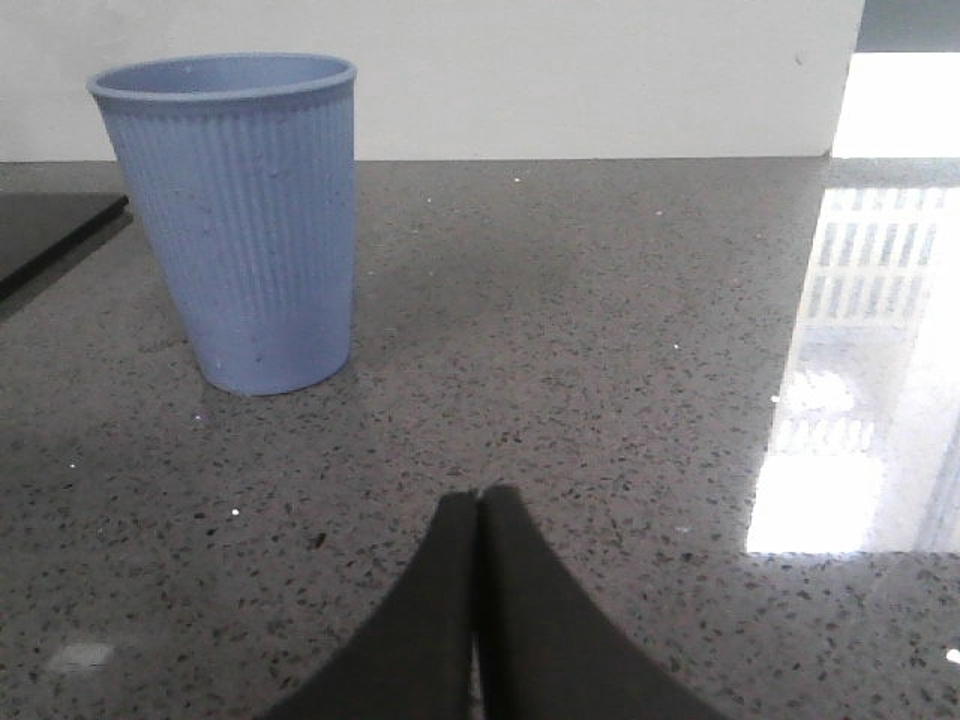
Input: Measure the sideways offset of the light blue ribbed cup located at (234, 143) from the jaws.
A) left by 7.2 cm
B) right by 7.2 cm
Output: A
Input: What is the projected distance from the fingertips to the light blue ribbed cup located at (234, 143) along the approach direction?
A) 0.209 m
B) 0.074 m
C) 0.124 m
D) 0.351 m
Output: C
